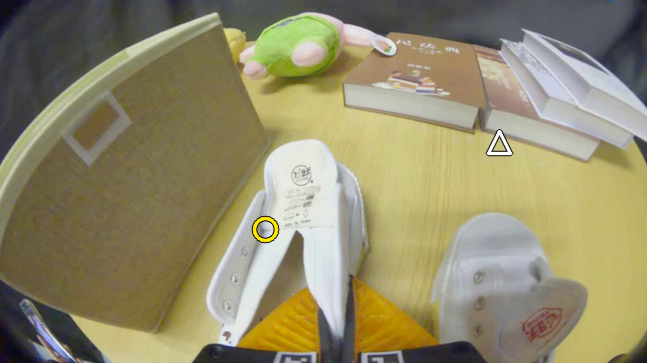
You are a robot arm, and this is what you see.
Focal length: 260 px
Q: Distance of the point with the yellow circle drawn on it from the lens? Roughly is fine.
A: 152 mm.
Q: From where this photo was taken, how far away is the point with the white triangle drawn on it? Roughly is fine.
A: 242 mm.
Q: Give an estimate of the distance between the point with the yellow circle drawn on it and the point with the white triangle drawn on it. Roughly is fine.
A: 267 mm.
